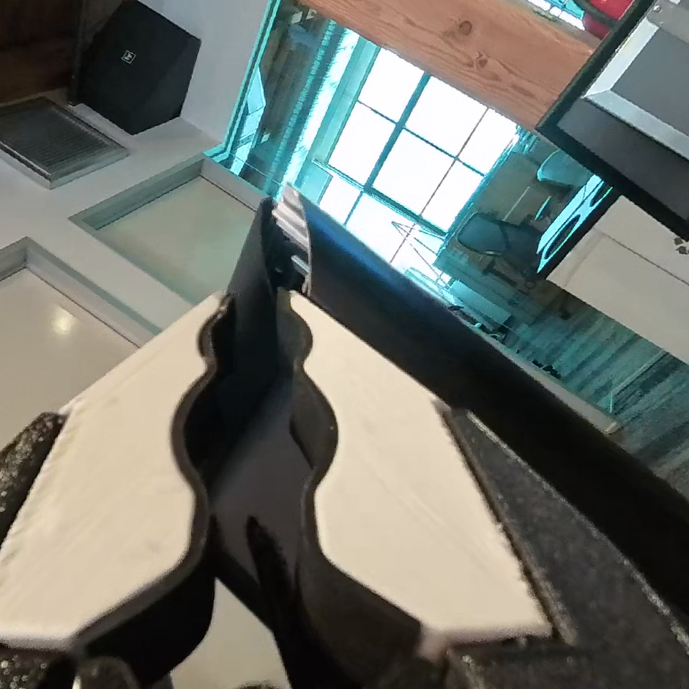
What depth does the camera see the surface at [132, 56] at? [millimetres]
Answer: about 2812 millimetres
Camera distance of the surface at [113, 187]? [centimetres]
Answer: about 249 centimetres
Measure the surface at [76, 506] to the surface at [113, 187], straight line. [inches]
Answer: about 107 inches
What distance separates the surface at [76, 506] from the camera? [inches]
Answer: about 3 inches
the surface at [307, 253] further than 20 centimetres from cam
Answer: nope
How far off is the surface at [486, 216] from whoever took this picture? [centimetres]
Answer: about 462 centimetres
